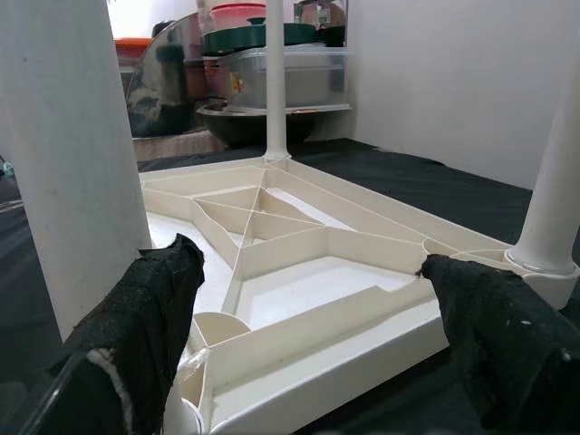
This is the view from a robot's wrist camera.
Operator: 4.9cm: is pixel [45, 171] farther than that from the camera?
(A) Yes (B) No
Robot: (A)
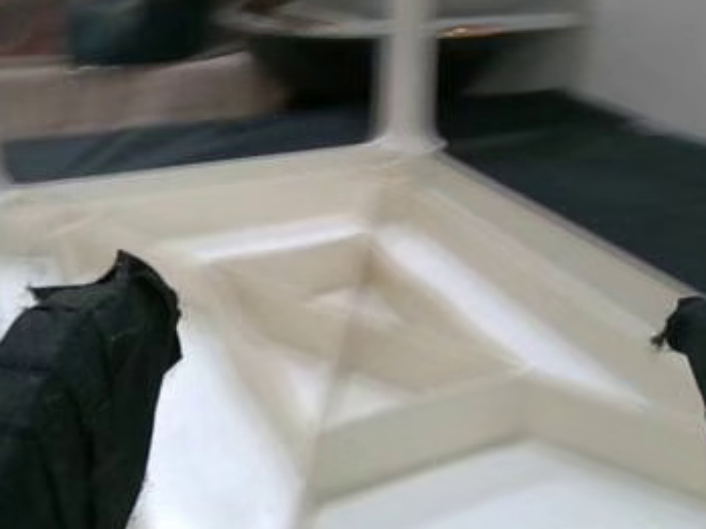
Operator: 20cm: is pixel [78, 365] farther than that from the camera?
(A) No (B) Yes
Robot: (A)
